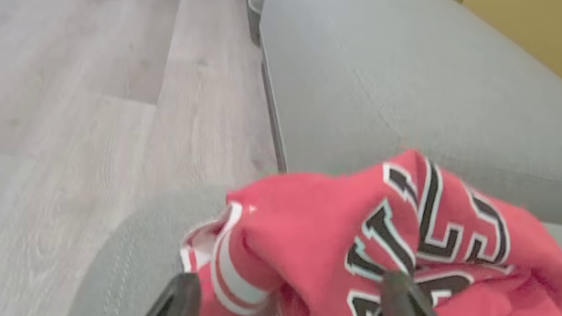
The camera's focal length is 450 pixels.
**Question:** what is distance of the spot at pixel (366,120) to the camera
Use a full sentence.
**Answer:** In this image, the depth of the spot at pixel (366,120) is roughly 23.8 inches.

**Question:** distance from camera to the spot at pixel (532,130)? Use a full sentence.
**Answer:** The scene depth at the spot at pixel (532,130) is 25.0 inches.

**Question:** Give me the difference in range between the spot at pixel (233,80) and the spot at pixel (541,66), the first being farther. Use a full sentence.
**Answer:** The depth of the spot at pixel (233,80) exceeds that of the spot at pixel (541,66) by 18.1 inches.

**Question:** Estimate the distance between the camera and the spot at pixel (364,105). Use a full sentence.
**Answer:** In camera coordinates, the spot at pixel (364,105) has a depth of 25.0 inches.

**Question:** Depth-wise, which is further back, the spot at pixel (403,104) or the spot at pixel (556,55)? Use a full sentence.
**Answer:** Given the spot at pixel (403,104) and the spot at pixel (556,55), the farther one from the lens is the spot at pixel (556,55).

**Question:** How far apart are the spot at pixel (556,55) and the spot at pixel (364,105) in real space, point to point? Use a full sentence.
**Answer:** Measured in 3D, the distance from the spot at pixel (556,55) to the spot at pixel (364,105) is 28.1 inches.

